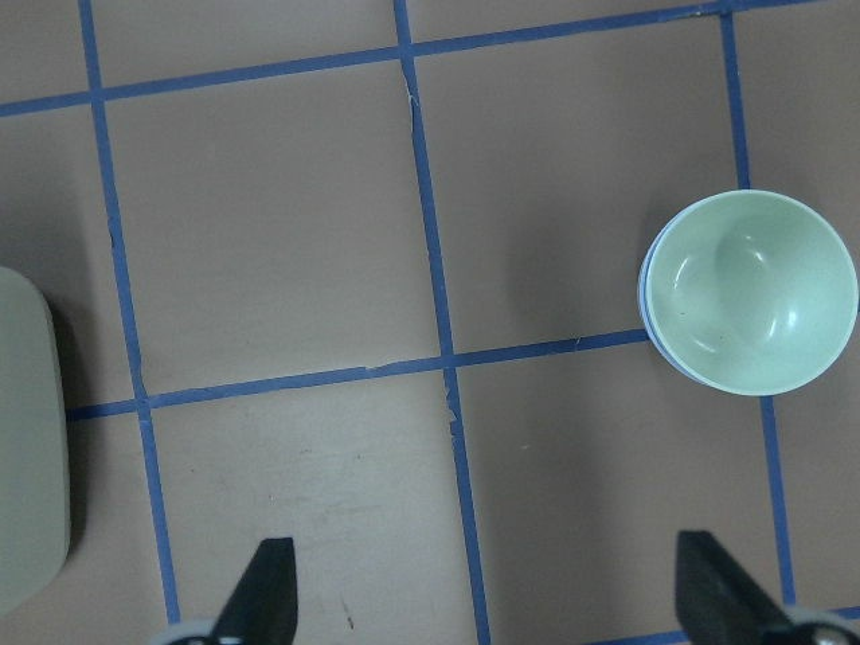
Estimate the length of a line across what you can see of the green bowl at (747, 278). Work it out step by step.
True span: about 13.5 cm
Opposite edges: (748, 191), (748, 394)
Span in pixels = 394 - 191 = 203 px
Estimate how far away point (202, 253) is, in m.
0.48
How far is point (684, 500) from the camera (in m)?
0.48
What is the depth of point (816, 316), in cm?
43.1
